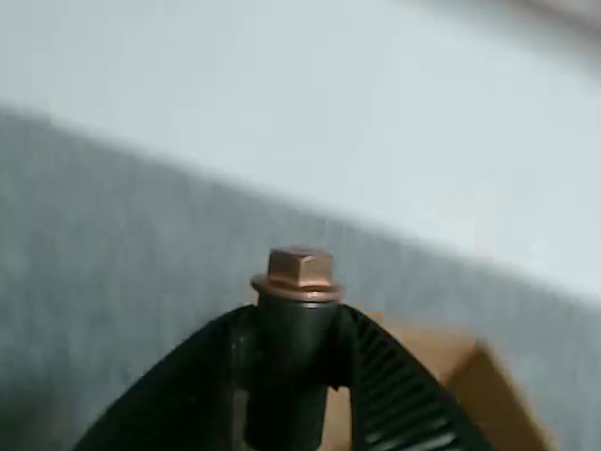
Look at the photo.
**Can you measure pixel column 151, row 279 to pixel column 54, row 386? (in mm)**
95

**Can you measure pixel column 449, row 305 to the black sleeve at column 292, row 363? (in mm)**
328

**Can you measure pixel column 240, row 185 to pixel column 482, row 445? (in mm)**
394

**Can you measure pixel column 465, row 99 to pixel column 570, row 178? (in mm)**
120

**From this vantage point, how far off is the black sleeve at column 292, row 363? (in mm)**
117

